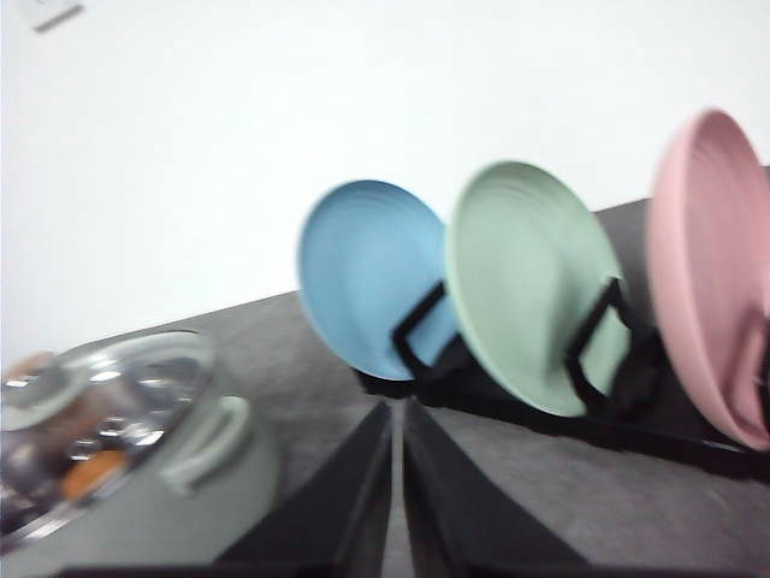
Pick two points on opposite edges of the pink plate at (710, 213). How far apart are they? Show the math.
Actual size ≈ 16.9 cm
Edge pixels: (708, 111), (708, 418)
Apparent size = 418 - 111 = 307 px
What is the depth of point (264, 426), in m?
0.440
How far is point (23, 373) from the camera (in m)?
0.391
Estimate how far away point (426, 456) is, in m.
0.095
